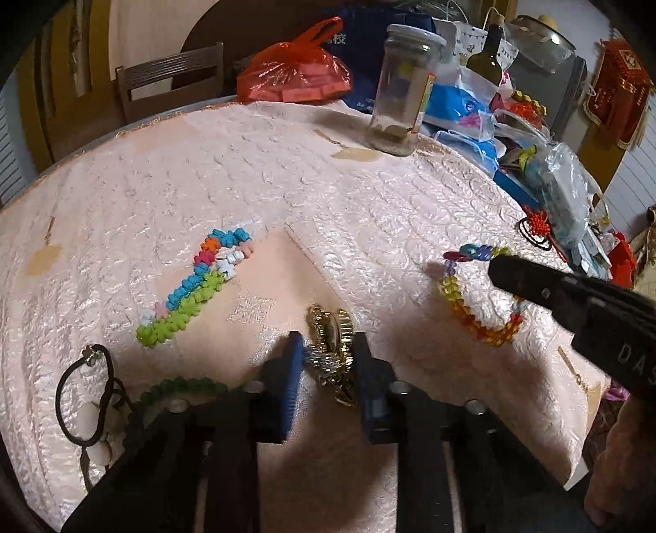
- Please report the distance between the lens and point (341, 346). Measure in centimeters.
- Looks like 11.6 cm.
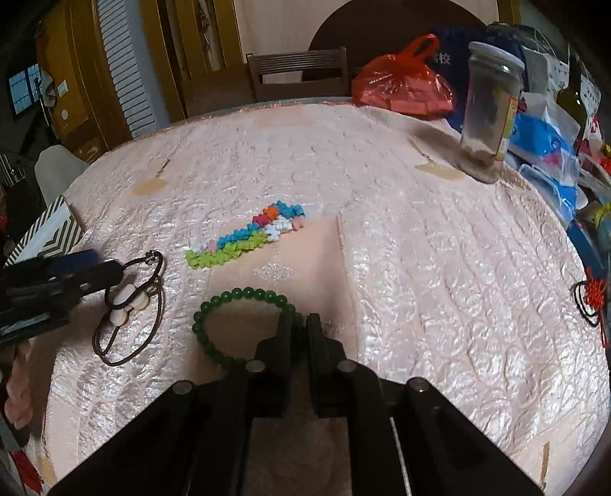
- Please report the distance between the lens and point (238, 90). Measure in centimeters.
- Looks like 78.7 cm.
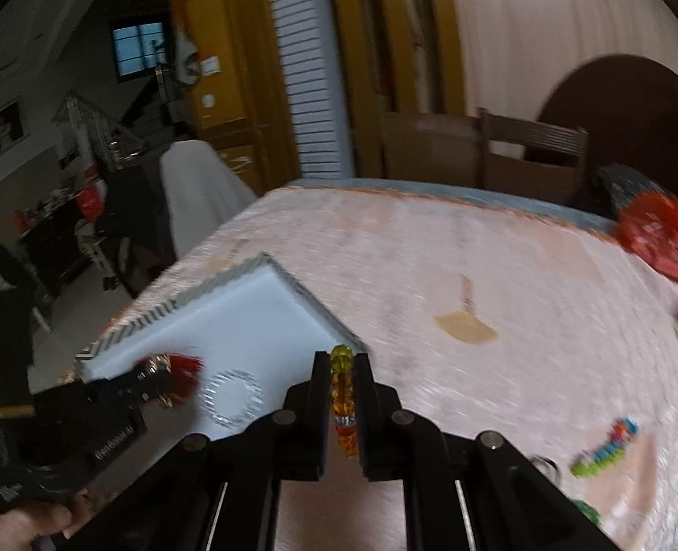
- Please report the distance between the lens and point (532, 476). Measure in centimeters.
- Looks like 4.5 cm.
